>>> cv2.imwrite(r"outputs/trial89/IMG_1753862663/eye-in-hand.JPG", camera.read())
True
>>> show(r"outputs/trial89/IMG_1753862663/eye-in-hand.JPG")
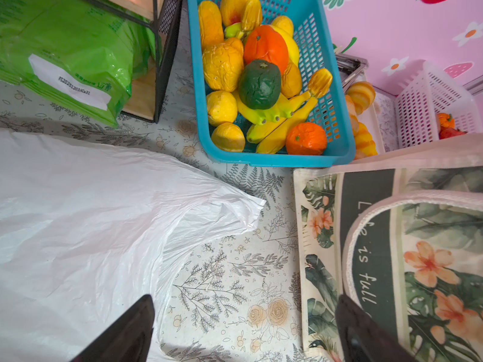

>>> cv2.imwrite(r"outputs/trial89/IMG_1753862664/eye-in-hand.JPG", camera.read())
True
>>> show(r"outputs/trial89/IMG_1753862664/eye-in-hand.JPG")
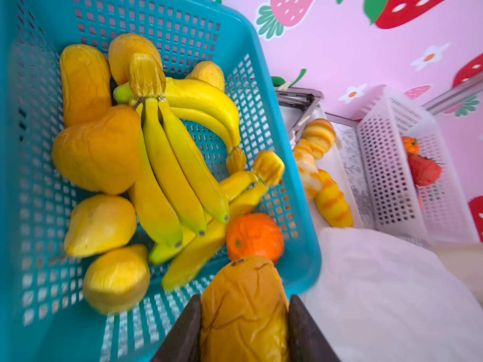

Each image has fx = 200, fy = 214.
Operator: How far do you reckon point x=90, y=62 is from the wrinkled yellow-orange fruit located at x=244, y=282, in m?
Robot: 0.280 metres
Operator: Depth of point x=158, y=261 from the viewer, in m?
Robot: 0.210 metres
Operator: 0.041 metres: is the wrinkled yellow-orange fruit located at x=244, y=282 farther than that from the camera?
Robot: yes
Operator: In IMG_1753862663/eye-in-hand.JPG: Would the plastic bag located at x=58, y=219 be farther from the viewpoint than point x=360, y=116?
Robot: no
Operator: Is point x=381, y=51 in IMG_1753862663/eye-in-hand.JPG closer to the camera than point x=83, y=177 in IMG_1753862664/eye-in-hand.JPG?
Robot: no
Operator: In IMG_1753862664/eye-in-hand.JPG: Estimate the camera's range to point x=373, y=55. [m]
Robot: 0.405 metres
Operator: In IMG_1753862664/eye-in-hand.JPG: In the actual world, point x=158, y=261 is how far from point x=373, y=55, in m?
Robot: 0.505 metres
